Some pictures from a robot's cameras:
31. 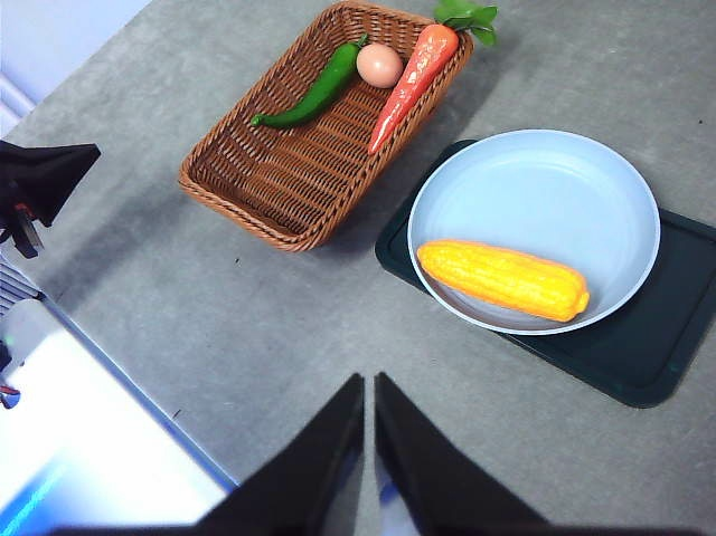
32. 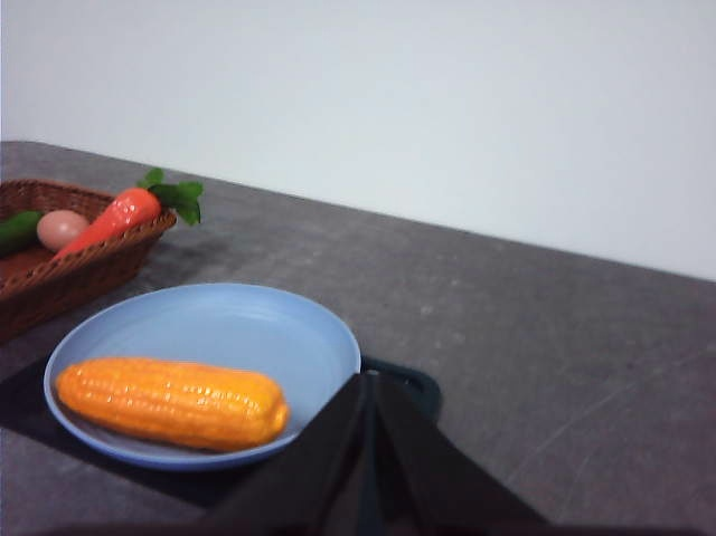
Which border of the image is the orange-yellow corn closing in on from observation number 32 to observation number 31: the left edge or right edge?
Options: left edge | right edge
right edge
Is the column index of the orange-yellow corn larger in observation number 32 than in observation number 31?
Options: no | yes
no
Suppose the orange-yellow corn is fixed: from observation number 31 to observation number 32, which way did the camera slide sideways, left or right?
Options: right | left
right
